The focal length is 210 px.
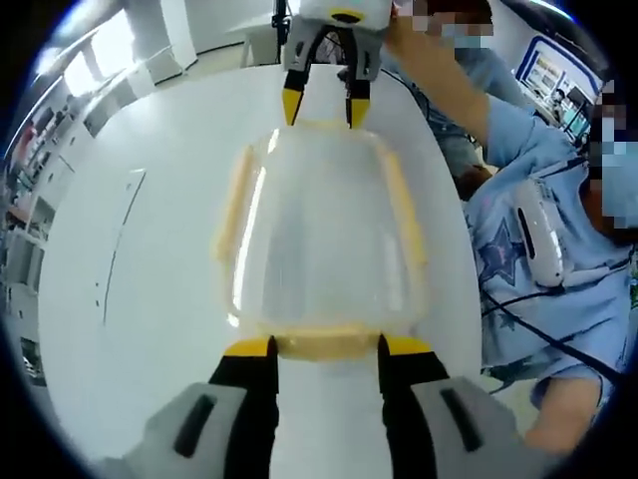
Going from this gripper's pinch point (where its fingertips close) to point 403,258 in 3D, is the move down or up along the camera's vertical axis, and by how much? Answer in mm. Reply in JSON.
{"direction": "up", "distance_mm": 28}

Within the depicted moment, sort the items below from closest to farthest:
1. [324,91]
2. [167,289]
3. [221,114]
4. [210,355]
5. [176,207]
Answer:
[210,355] < [167,289] < [176,207] < [221,114] < [324,91]

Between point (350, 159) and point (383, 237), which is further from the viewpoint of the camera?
point (350, 159)

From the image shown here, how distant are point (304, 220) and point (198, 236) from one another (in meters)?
0.143

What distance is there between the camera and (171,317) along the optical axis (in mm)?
195

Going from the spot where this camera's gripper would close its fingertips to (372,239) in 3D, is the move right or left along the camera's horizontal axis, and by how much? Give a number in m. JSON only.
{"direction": "right", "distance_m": 0.055}

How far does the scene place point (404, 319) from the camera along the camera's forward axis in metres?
0.203

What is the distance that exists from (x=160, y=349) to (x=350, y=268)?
26.0 cm

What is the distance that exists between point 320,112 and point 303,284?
0.322 m

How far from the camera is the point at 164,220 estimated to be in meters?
0.247

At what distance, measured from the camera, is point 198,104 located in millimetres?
376

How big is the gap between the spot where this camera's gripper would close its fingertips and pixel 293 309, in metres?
0.078

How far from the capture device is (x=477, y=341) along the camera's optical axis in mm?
200

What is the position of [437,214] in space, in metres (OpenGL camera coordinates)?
(0.162, 0.035, -0.272)

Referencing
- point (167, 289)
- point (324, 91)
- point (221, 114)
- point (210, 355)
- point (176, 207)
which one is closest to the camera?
point (210, 355)

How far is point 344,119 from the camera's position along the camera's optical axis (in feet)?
1.135

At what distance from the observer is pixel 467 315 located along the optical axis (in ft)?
0.703

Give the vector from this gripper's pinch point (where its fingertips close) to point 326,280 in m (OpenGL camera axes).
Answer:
(0.004, 0.008, -0.085)

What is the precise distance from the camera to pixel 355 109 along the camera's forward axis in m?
0.188

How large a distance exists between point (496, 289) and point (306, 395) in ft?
0.988

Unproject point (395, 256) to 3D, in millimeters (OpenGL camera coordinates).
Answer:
(77, -20, -222)

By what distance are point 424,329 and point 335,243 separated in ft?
0.475

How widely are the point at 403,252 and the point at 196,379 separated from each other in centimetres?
28.4

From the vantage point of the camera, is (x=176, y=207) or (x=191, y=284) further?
(x=176, y=207)

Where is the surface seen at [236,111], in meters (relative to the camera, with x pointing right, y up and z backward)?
(-0.184, 0.265, -0.352)

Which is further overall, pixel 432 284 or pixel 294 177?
pixel 294 177

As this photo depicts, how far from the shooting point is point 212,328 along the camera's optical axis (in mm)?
197
